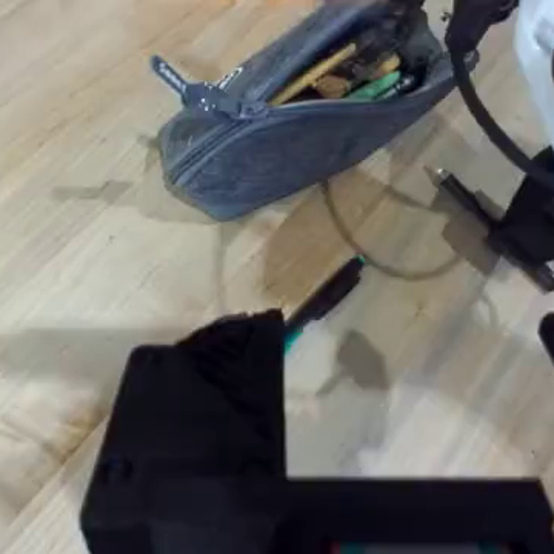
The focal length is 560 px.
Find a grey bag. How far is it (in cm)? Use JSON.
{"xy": [248, 148], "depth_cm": 32.8}
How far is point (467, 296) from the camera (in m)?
0.435
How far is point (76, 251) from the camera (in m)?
0.355
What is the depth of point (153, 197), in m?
0.376
